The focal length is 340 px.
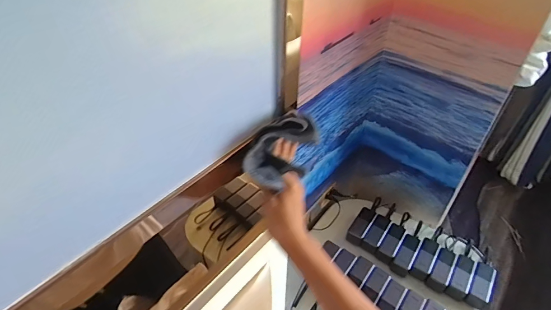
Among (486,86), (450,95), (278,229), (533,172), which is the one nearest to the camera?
(278,229)

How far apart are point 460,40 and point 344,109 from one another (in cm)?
34.4

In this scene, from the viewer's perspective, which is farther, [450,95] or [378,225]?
[378,225]

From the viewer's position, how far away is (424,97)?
1.04m

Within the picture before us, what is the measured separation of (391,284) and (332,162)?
15.75 inches

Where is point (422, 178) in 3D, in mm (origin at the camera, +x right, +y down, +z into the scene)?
(504, 80, 1164)

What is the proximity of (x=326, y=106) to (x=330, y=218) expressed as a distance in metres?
0.45

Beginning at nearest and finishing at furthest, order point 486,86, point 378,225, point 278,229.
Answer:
point 278,229
point 486,86
point 378,225

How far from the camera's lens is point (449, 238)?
1077 mm

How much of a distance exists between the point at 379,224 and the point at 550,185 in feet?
4.30

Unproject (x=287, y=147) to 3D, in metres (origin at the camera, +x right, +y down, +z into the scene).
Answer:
(0.017, -0.010, 0.485)

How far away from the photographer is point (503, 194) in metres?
1.84

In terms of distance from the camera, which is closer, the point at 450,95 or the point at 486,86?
the point at 486,86

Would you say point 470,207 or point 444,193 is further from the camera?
point 470,207

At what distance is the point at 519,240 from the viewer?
1.61 m

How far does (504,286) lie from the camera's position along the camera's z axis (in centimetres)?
146.3

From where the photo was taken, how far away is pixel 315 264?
440 millimetres

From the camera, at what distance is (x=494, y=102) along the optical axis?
90.5cm

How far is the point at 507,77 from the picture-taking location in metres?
0.85

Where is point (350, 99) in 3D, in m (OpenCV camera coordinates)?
(0.226, -0.166, 1.018)

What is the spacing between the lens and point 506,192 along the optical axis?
1862 mm

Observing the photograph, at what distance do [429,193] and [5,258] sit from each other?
1229 mm

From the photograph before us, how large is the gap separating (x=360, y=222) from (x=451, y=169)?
0.33 meters
